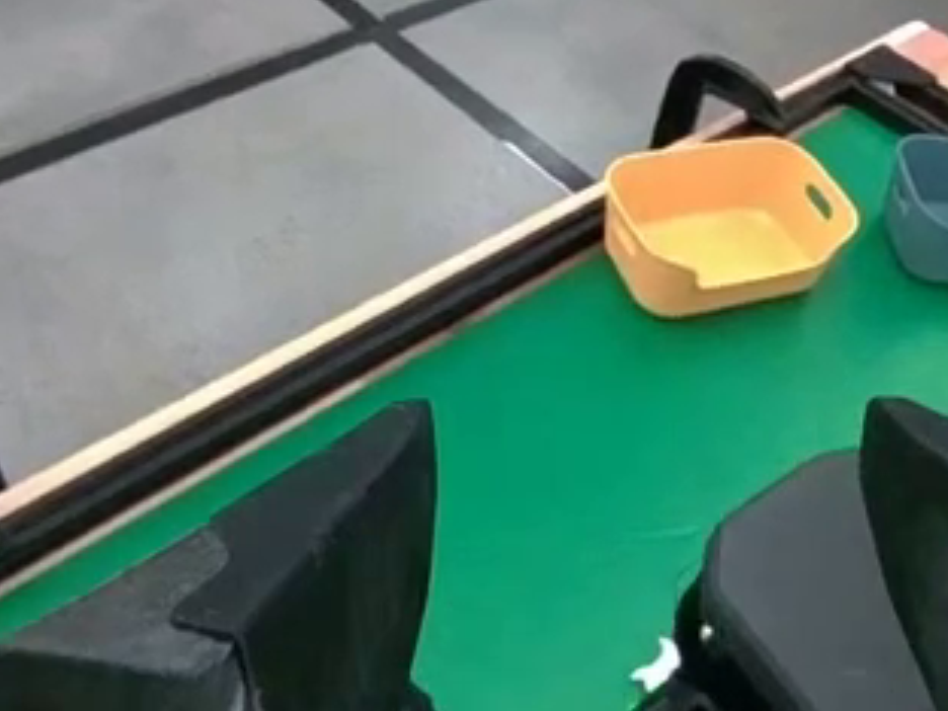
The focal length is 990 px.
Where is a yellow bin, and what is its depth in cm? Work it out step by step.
Location: (727, 211)
Opposite edges: (606, 245), (848, 201)
Size in the image = sqrt((848 - 606)**2 + (245 - 201)**2) = 246 px
Actual size ~ 17.0 cm
Distance from the camera = focal length * actual size / size in the image = 990 * 17.0 / 246 = 68.4 cm
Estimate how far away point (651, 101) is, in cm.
246.6
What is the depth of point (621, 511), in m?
0.53
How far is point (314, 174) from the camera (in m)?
2.09
